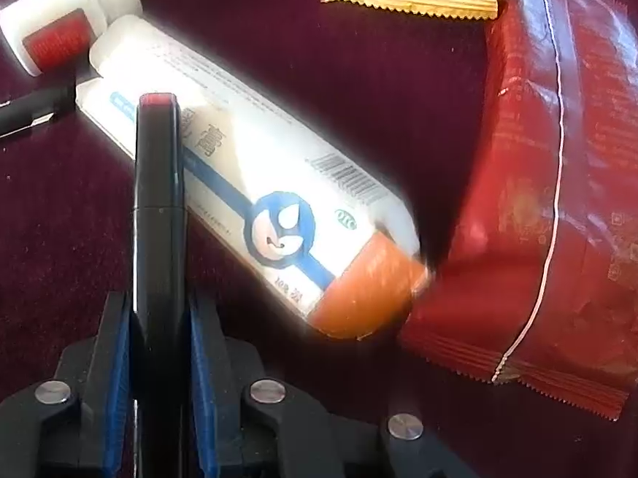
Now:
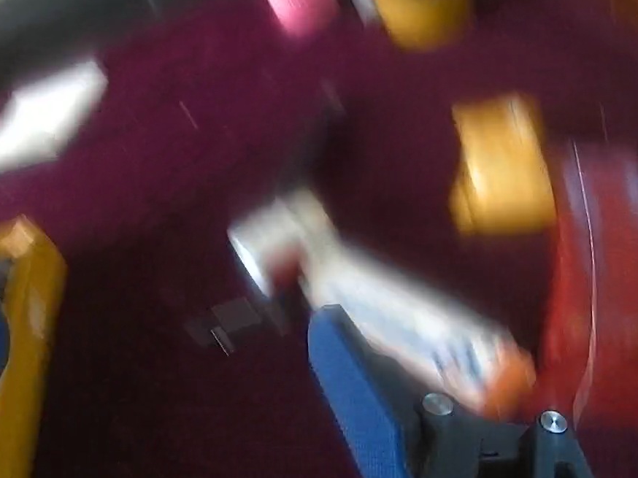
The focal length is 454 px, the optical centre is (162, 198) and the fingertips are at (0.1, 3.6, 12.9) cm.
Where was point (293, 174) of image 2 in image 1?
out of view
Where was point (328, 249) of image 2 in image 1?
[124, 24]
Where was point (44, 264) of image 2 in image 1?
out of view
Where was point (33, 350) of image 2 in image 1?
out of view
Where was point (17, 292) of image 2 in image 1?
out of view
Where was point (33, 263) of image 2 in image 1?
out of view
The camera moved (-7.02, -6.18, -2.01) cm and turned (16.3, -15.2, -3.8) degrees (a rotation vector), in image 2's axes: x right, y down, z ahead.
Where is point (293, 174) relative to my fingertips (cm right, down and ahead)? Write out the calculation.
Match in image 1: out of view, so can't triangulate
Estimated depth ~ 34.8 cm
Right of the camera ~ 10.4 cm
Down from the camera ~ -1.9 cm
Offset = (right, down, depth) - fingertips = (10.4, -1.9, 34.8) - (0.1, 3.6, 12.9) = (10.3, -5.5, 21.9) cm
Is that point where the fingertips would close? no
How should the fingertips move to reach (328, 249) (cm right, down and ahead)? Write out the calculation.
Match in image 1: (124, 24)
Lens distortion: too large to triangulate
Estimated depth ~ 26.8 cm
Right of the camera ~ 10.4 cm
Down from the camera ~ 3.2 cm
Offset = (right, down, depth) - fingertips = (10.4, 3.2, 26.8) - (0.1, 3.6, 12.9) = (10.3, -0.4, 13.9) cm
Is that point where the fingertips would close? no
